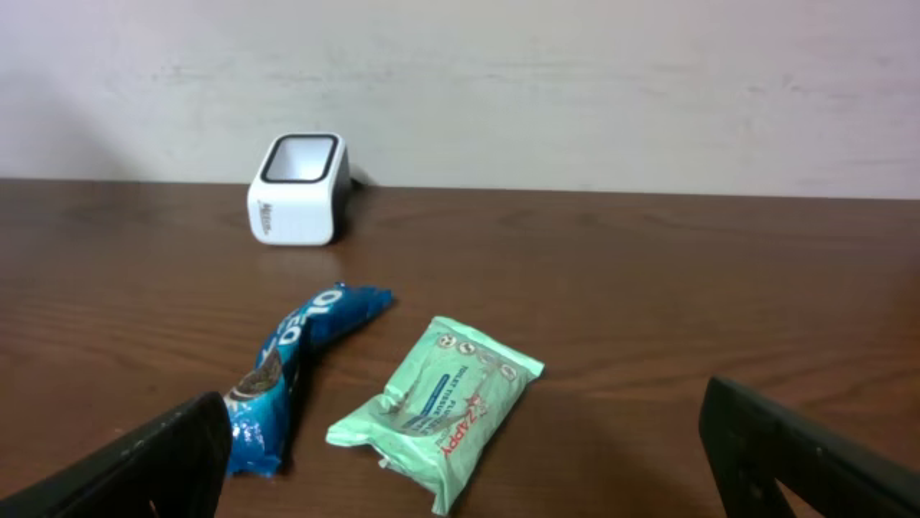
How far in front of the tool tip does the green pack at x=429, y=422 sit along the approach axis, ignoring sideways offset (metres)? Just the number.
0.124
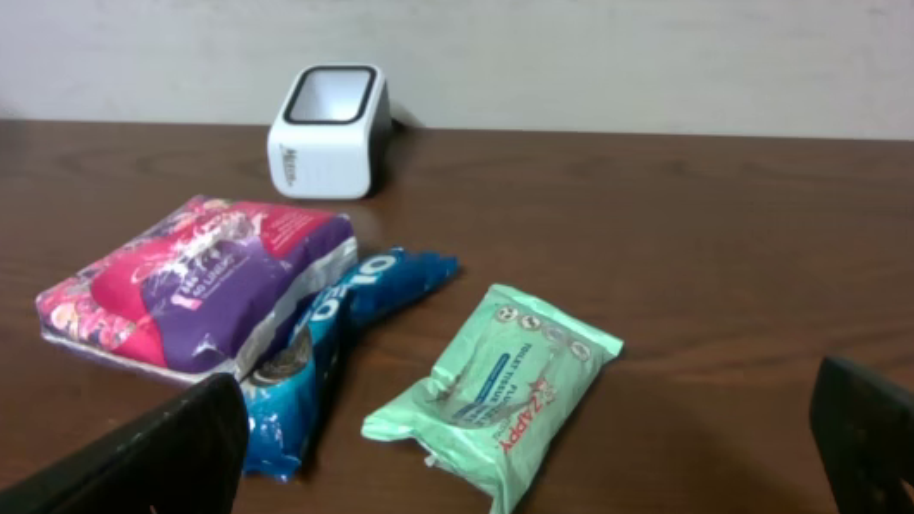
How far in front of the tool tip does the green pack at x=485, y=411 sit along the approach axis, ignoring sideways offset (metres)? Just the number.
0.124
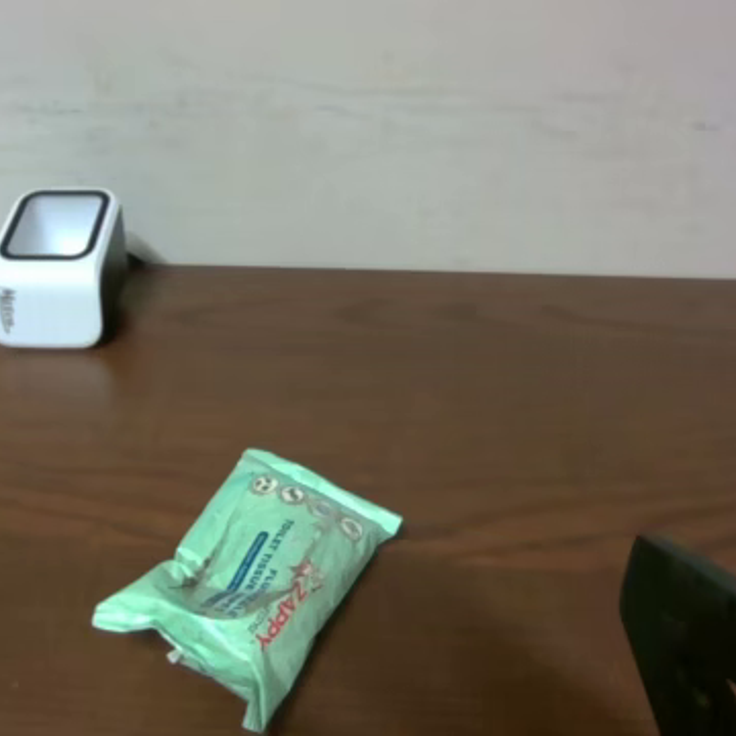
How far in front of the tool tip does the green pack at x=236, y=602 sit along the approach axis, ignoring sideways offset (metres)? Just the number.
0.124
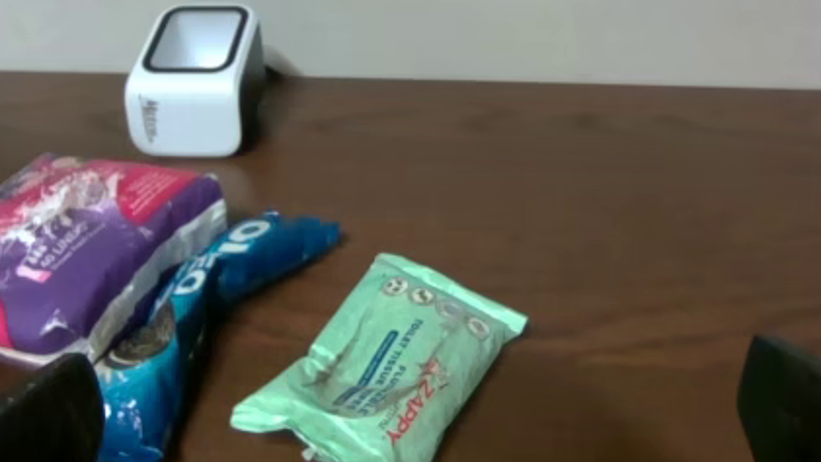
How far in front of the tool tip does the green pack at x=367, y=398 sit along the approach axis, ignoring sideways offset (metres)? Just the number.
0.124
